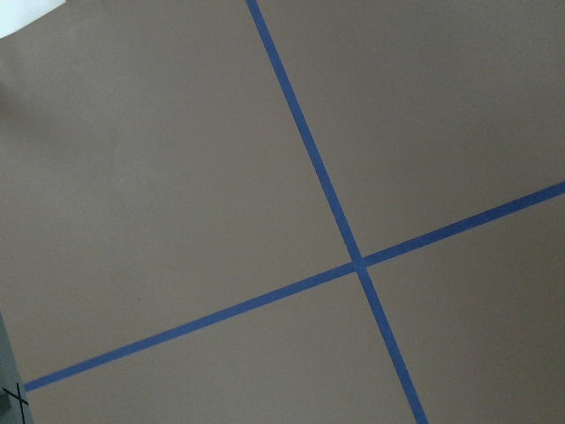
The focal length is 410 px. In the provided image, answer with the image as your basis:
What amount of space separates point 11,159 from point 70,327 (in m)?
0.200

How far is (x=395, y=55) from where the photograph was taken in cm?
38.7

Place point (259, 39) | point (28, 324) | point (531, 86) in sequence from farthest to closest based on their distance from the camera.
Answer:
point (28, 324) → point (259, 39) → point (531, 86)

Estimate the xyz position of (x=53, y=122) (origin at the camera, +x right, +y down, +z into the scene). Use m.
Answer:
(-0.254, -0.102, 0.453)

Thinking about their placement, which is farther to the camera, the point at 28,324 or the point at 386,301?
the point at 28,324

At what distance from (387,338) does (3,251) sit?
0.422 meters

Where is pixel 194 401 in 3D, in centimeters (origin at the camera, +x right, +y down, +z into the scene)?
(-8.8, 18.7, 41.1)

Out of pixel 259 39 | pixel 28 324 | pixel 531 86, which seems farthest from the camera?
pixel 28 324

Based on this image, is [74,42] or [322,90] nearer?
[322,90]

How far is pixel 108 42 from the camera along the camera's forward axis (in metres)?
0.444

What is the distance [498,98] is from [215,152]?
26.9 cm

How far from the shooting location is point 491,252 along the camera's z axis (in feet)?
1.196

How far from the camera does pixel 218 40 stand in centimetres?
42.0

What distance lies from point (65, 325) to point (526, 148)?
1.604 ft

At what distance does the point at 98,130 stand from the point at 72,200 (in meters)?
0.081

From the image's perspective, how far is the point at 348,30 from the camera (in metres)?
0.396

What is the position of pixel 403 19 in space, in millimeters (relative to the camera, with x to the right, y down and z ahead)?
(113, -183, 387)

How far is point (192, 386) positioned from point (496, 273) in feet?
1.014

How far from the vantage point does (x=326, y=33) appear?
400mm

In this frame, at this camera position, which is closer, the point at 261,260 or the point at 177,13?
the point at 261,260

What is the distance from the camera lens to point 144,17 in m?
0.437

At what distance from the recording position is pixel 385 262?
0.381m

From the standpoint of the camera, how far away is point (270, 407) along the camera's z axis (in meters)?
0.396
